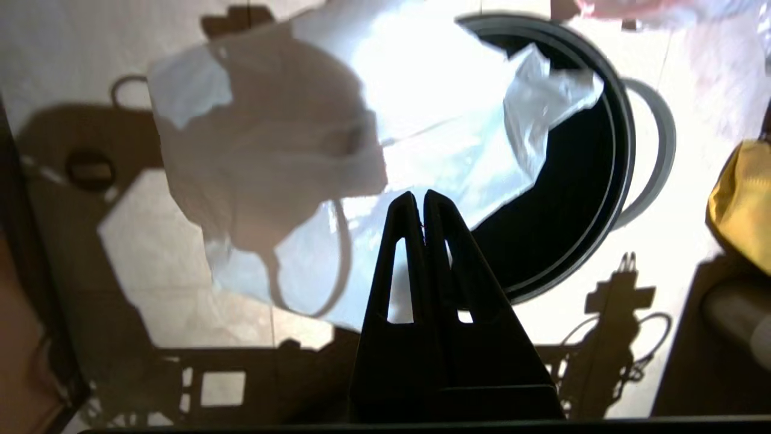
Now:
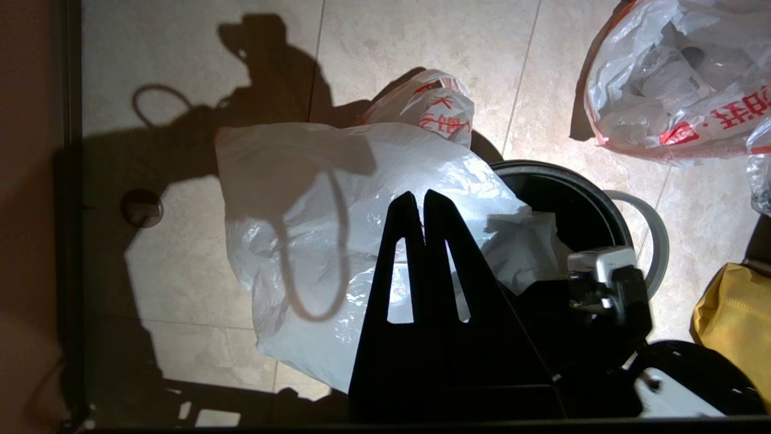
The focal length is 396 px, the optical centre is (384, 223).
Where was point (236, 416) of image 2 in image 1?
[241, 375]
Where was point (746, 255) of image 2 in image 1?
[762, 129]
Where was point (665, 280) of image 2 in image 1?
[674, 170]
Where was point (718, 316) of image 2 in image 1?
[736, 200]
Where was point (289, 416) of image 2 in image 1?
[295, 370]
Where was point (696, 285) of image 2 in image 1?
[709, 171]
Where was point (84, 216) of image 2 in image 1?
[29, 187]
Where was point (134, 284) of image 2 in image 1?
[102, 254]
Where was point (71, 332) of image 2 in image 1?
[48, 313]
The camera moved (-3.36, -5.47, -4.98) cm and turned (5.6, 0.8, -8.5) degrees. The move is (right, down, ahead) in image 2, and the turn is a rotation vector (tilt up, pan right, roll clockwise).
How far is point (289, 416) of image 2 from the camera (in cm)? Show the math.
In image 1: (295, 370)
Lens distortion: small
Corrected for the turn = (295, 370) rotated by (-5.6, -0.8, 8.5) degrees = (261, 400)
Parallax in x = 261 - 289 = -28 px
Pixels from centre = 261 - 384 = -123 px
Depth = (focal length * move right - pixels from centre * move ahead) / parallax = (396 * (-3.36) - (-123) * (-4.98)) / (-28) = (-1330.56 - 612.54) / (-28) = -1943.1 / (-28) = 69.4 cm
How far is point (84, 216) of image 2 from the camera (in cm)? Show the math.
In image 1: (29, 187)
Lens distortion: small
Corrected for the turn = (29, 187) rotated by (-5.6, -0.8, 8.5) degrees = (29, 173)
Parallax in x = 29 - 84 = -55 px
Pixels from centre = 29 - 384 = -355 px
Depth = (focal length * move right - pixels from centre * move ahead) / parallax = (396 * (-3.36) - (-355) * (-4.98)) / (-55) = (-1330.56 - 1767.9) / (-55) = -3098.46 / (-55) = 56.3 cm
